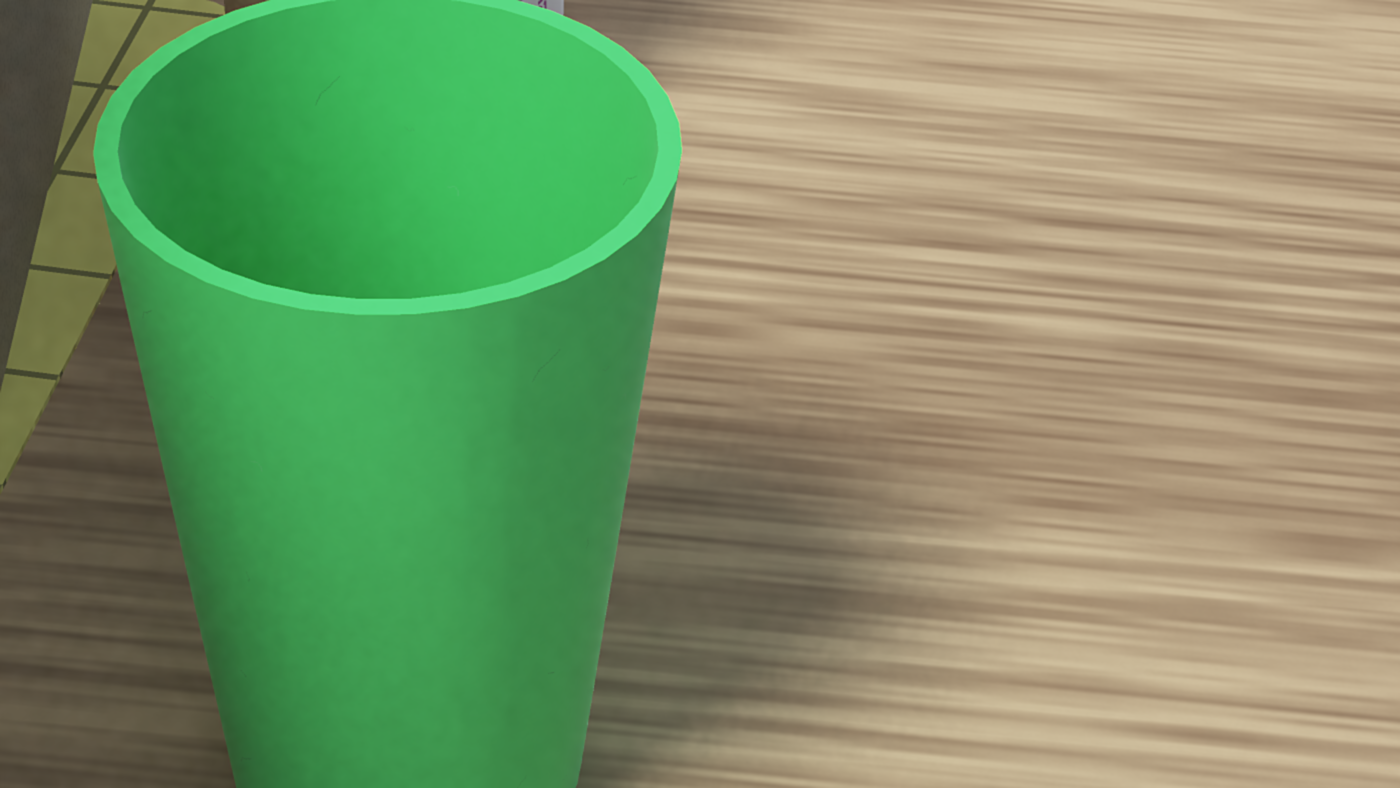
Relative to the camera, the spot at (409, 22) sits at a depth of 41.6 centimeters.
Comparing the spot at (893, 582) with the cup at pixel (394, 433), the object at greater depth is the spot at (893, 582).
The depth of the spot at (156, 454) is 50.8 centimeters.
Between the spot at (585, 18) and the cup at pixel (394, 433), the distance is 26.1 centimeters.
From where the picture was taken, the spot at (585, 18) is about 62.0 centimeters away.
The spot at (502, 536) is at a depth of 39.1 centimeters.
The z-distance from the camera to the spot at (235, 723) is 42.9 centimeters.
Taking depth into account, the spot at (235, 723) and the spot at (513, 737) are 4.0 centimeters apart.
